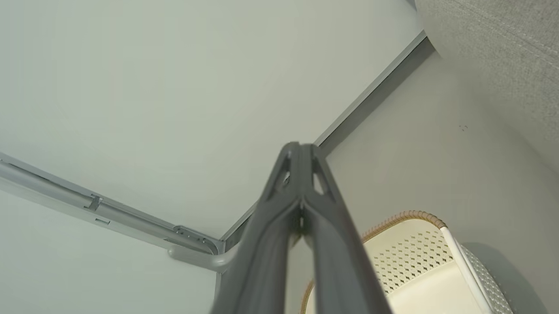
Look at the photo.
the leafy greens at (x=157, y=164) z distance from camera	no leafy greens visible
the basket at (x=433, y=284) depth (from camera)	0.534 m
